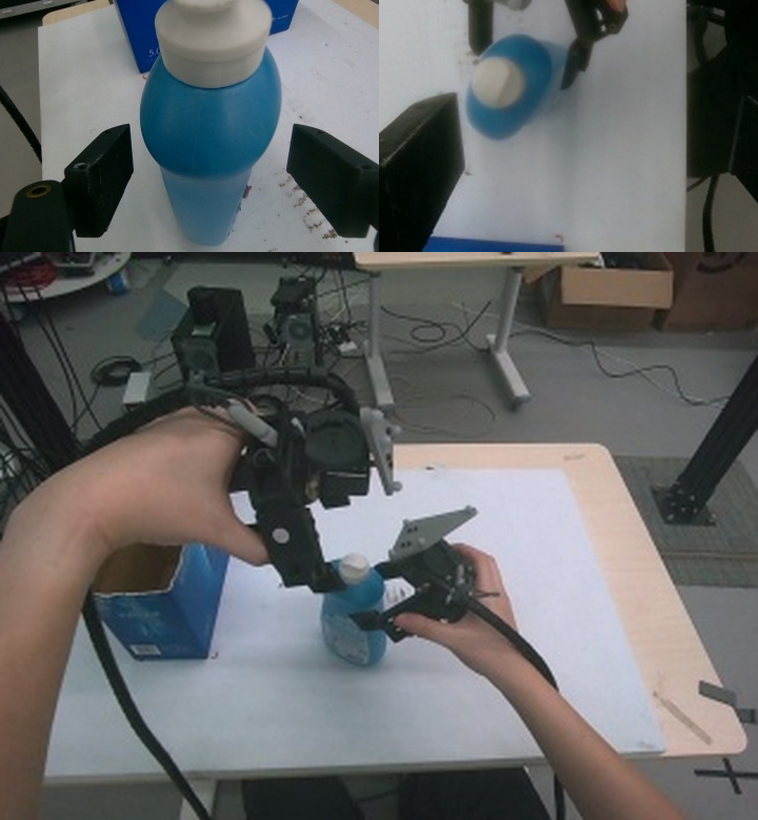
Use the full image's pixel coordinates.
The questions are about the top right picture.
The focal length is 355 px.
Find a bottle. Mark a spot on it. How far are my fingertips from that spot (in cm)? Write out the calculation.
Where the fingertips would meet: at (591, 126), depth ~ 11.4 cm
Bottle: at (513, 87), depth ~ 22.1 cm
Ahead = object depth - fingertip depth = 22.1 - 11.4 = 10.7 cm
Right of the fingertips ~ -4.0 cm
Down from the fingertips ~ -1.7 cm
Straight-line distance = sqrt(ahead**2 + right**2 + down**2) = sqrt(10.7**2 + (-4.0)**2 + (-1.7)**2) = 11.5 cm
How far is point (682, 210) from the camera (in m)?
0.402
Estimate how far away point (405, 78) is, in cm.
43.5
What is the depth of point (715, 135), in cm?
50.5
